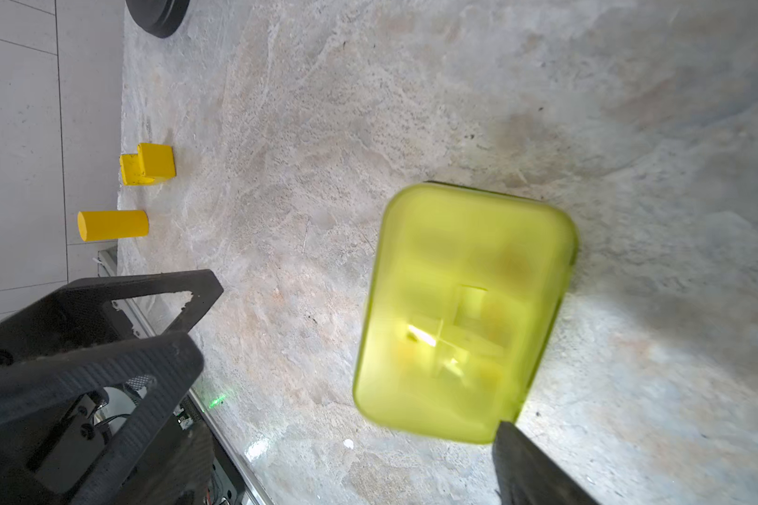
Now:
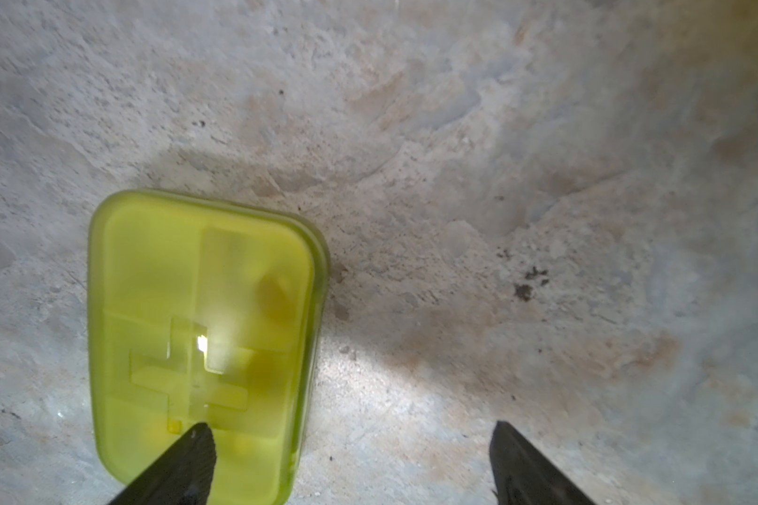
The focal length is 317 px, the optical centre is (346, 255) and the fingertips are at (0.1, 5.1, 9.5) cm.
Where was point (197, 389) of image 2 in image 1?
[445, 328]
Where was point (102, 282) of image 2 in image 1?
[393, 243]
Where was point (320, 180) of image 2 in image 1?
[565, 175]
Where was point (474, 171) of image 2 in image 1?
[751, 163]
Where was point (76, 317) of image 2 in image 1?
[362, 264]
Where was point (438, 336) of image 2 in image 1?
[680, 324]
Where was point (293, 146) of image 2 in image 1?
[545, 149]
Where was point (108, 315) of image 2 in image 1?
[396, 266]
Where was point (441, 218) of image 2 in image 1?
[701, 209]
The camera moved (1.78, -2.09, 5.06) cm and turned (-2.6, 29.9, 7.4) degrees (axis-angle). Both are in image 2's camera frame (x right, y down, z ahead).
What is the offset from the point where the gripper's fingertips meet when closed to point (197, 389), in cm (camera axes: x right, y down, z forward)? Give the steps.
Match in image 1: (445, 328)
Lens distortion: small
Without the rotation = (445, 328) rotated by (2.6, -29.9, -7.4) degrees = (283, 309)
Shift in x = 283 − 197 = 86 px
Pixels from centre = 283 − 346 = -63 px
Depth = (focal length × move right − pixels from centre × move ahead) ÷ shift = (317 × 1.78 − (-63) × 5.06) ÷ 86 = (564.26 − (-318.78)) ÷ 86 = 883.04 ÷ 86 = 10.3 cm
Right of the camera ≈ -4.8 cm
Down from the camera ≈ 4.0 cm
From the fingertips = (right, down, depth) − fingertips = (-4.8, 4.0, 10.3) − (0.1, 5.1, 9.5) = (-4.9, -1.1, 0.8) cm
Is that point where the fingertips would close? maybe
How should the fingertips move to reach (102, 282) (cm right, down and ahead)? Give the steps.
Match in image 1: (393, 243)
Lens distortion: small
Without the rotation = (393, 243) rotated by (2.6, -29.9, -7.4) degrees = (219, 232)
Shift in x = 219 − 102 = 117 px
Pixels from centre = 219 − 346 = -127 px
Depth = (focal length × move right − pixels from centre × move ahead) ÷ shift = (317 × 1.78 − (-127) × 5.06) ÷ 117 = (564.26 − (-642.62)) ÷ 117 = 1206.88 ÷ 117 = 10.3 cm
Right of the camera = (x − centre x) × depth ÷ focal length = (102 − 346) × 10.3 ÷ 317 = -7.9 cm
Down from the camera = (y − centre y) × depth ÷ focal length = (282 − 255) × 10.3 ÷ 317 = 0.9 cm
From the fingertips = (right, down, depth) − fingertips = (-7.9, 0.9, 10.3) − (0.1, 5.1, 9.5) = (-8.0, -4.2, 0.8) cm
Is that point where the fingertips would close? no
